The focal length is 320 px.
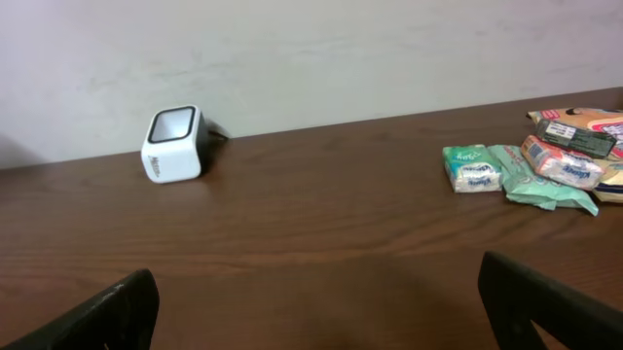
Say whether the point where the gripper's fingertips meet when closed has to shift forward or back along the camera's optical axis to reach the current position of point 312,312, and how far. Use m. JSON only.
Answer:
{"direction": "forward", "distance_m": 0.180}

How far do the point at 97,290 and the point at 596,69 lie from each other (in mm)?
797

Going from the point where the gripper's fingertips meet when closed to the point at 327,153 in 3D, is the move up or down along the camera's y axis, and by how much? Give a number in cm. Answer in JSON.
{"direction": "up", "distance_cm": 6.9}

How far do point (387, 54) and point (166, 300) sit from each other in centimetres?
46.7

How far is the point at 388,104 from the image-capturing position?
0.57m

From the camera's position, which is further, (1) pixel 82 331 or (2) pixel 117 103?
(2) pixel 117 103

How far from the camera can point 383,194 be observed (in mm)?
404

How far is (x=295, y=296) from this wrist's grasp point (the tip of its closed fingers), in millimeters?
213

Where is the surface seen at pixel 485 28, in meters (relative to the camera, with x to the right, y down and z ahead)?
(0.282, -0.232, 0.500)

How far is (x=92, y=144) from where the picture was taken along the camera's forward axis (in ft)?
2.01

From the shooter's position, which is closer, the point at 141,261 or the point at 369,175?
the point at 141,261

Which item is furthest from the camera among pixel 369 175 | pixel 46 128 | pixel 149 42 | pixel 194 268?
pixel 46 128

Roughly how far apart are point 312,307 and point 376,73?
0.40m

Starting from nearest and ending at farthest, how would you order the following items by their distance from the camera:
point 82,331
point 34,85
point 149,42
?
point 82,331
point 149,42
point 34,85

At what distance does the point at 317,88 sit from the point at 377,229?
0.962ft

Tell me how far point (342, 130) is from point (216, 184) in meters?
0.25

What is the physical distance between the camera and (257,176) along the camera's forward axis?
0.49 meters

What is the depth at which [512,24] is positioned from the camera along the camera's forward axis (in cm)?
49.6

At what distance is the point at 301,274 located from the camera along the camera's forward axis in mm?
313

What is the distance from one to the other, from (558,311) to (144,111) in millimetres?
635

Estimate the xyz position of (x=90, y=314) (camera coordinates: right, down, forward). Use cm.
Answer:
(-4.7, 3.0, 6.7)

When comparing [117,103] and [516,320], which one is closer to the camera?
[516,320]

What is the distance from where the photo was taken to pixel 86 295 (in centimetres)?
32.9

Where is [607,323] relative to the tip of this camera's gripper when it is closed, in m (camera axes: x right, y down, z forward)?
(0.053, -0.008, -0.039)

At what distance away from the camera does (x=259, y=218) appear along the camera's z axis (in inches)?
15.69

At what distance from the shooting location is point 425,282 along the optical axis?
11.21 inches

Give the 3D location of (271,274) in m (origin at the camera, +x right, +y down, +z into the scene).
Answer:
(-0.038, 0.102, 0.318)
